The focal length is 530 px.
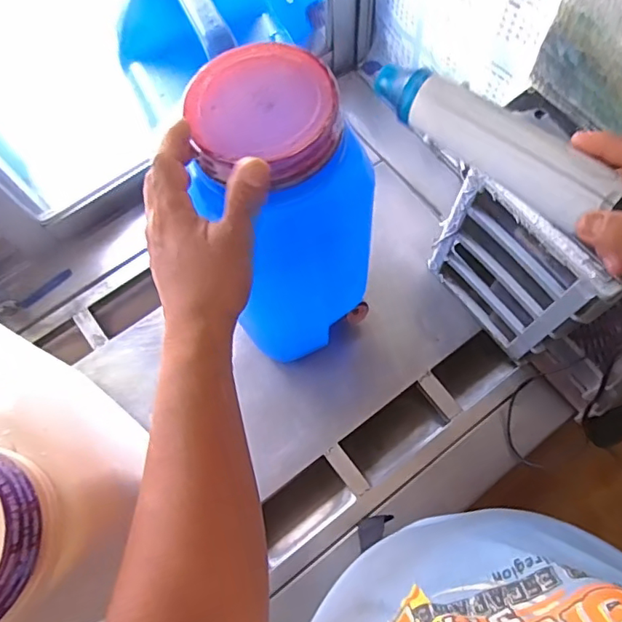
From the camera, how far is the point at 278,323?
0.670 m

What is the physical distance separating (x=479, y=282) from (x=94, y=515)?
0.570 m

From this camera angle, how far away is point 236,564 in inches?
12.41

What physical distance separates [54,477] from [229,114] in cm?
28.6

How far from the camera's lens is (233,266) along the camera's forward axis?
347mm

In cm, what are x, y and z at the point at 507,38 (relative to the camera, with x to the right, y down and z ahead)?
(25.9, -35.3, 70.0)

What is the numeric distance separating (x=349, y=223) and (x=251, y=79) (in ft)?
0.533

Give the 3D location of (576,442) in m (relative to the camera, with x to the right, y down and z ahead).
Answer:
(0.689, 0.341, 1.299)

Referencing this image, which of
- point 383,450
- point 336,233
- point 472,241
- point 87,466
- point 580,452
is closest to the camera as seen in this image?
point 87,466

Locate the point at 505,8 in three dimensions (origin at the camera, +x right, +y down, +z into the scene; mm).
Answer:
(248, -380, 680)

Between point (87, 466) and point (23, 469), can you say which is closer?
point (23, 469)

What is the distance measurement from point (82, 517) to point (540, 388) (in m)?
0.623

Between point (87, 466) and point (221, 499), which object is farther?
point (87, 466)

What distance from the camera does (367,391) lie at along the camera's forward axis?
30.37 inches

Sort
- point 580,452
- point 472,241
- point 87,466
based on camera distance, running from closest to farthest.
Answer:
point 87,466 < point 472,241 < point 580,452

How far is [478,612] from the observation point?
29.1 centimetres

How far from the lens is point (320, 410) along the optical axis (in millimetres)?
758

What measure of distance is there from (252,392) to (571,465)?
962 millimetres

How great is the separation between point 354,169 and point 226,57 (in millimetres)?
132

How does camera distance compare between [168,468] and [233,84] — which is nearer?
[168,468]

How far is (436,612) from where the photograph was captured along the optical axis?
0.298 meters

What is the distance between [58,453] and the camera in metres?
0.382

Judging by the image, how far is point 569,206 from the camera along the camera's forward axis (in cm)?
33.1
